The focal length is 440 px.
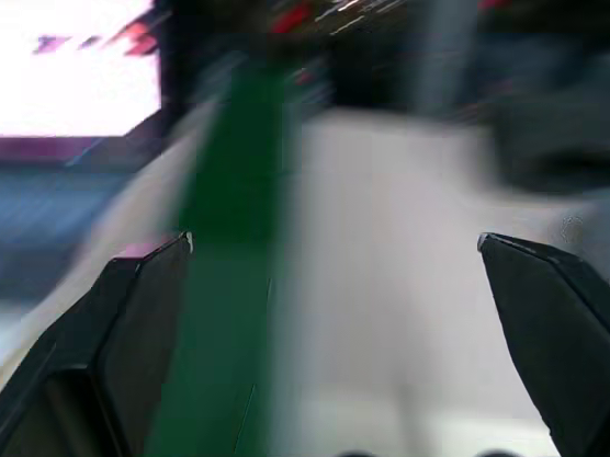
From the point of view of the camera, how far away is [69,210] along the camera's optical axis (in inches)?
18.65

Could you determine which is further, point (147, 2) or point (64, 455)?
point (147, 2)

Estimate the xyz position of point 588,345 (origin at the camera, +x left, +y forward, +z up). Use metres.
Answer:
(-0.044, 0.067, -0.018)

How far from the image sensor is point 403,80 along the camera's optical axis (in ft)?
2.785

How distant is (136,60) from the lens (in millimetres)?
522

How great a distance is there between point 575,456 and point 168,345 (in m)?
0.074

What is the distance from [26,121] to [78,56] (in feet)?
0.319

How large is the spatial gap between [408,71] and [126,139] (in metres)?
0.566

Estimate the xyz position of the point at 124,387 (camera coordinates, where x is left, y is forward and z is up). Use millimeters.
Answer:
(28, 66, -24)

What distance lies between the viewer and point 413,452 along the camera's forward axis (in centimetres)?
22.0

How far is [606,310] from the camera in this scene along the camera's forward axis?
68 millimetres

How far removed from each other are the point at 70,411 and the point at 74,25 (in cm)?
53.5

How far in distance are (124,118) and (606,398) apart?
0.532 meters

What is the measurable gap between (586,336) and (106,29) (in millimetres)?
549

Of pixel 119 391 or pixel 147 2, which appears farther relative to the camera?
pixel 147 2

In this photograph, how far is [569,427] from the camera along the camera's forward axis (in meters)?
0.071

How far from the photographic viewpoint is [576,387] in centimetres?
7.0

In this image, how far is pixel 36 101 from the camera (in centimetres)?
49.2

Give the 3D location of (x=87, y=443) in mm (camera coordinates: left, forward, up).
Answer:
(32, 63, -32)

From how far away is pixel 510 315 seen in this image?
0.302 ft

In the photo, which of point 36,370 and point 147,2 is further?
point 147,2
